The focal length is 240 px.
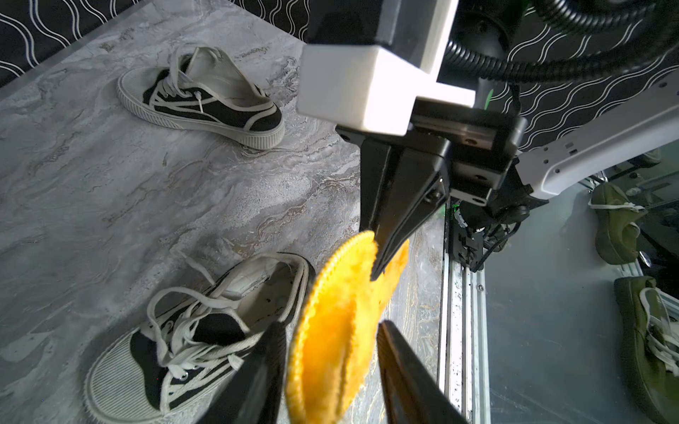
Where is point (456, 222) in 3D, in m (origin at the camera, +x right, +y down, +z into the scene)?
(0.241, 0.040, 0.467)

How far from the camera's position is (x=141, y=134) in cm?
35.5

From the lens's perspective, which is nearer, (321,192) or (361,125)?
(361,125)

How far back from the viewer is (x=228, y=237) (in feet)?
1.102

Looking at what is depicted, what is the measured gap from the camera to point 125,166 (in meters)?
0.330

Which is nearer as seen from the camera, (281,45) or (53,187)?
(53,187)

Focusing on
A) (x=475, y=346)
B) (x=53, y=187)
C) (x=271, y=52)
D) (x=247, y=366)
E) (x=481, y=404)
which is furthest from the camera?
(x=271, y=52)

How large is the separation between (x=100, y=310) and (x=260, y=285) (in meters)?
0.171

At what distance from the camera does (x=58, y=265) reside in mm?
268

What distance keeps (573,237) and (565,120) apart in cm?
26.7

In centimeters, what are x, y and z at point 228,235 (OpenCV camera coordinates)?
(-14.9, 4.6, 33.8)

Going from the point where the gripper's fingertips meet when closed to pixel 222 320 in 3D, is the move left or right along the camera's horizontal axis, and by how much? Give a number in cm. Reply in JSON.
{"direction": "left", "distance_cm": 10.8}

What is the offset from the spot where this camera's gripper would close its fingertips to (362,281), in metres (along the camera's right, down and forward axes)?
(0.014, -0.012, 0.026)

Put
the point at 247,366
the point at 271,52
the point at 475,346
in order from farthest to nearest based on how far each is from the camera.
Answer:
the point at 271,52
the point at 475,346
the point at 247,366

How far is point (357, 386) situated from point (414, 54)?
0.131 meters

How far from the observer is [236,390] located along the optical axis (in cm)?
6.3

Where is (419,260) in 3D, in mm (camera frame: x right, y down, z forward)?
(151, 98, 420)

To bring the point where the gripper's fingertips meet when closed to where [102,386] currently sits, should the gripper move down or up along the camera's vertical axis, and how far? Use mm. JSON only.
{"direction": "down", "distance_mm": 106}

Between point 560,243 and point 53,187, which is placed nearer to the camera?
point 53,187

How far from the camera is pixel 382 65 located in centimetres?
7.7

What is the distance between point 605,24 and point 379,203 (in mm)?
128

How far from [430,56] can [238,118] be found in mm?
321

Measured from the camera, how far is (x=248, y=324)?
288mm

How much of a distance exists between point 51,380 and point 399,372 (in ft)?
1.170

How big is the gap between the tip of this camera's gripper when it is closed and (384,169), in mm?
87

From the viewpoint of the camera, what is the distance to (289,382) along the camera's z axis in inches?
3.05

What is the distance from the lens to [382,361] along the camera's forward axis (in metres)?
0.090
